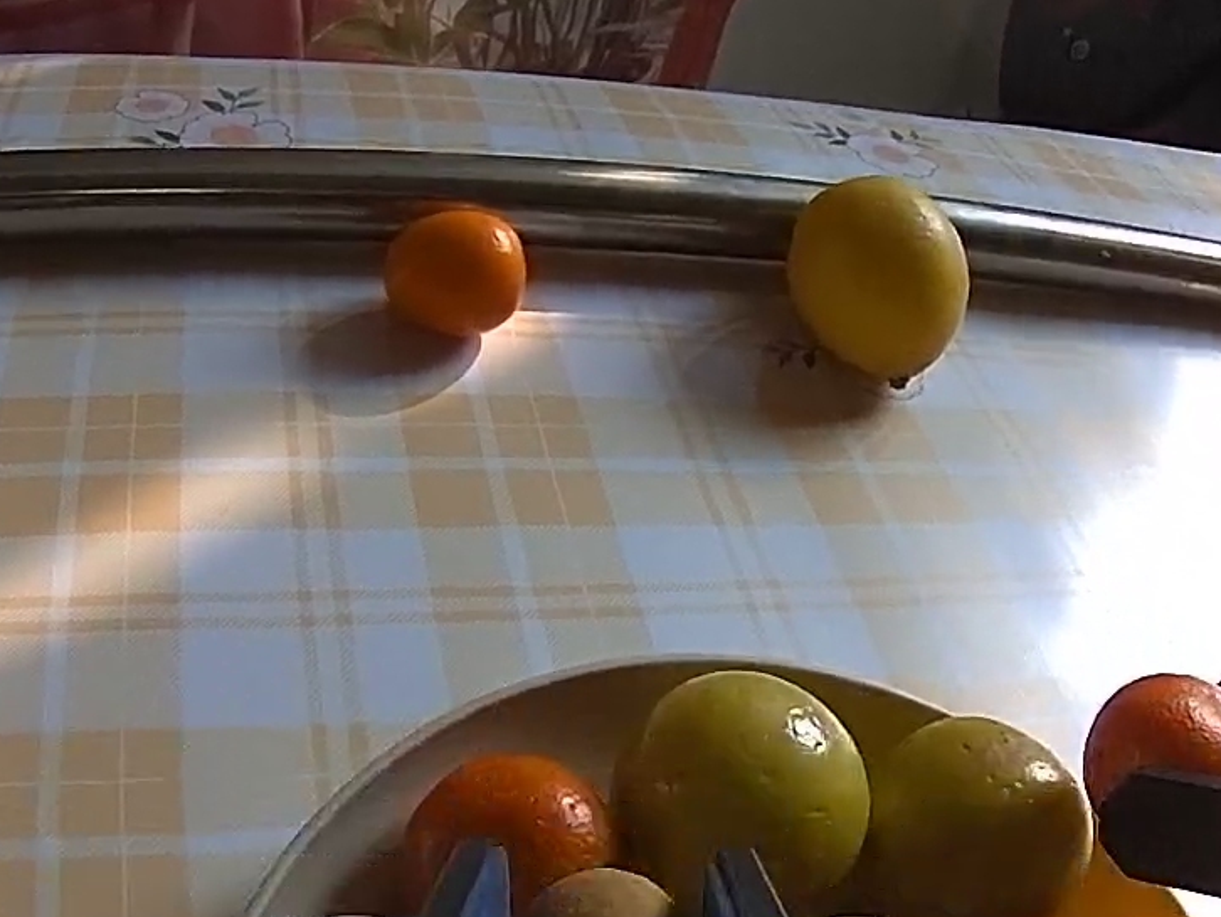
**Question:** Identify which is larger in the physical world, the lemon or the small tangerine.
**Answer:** The lemon

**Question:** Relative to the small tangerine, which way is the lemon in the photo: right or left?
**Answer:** Right

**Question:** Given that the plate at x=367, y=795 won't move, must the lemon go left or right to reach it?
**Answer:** Left

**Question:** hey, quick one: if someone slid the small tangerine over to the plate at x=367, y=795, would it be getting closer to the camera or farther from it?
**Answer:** Closer

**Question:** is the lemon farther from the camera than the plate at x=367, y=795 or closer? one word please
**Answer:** Farther

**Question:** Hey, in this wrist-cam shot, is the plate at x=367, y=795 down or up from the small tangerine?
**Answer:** Down

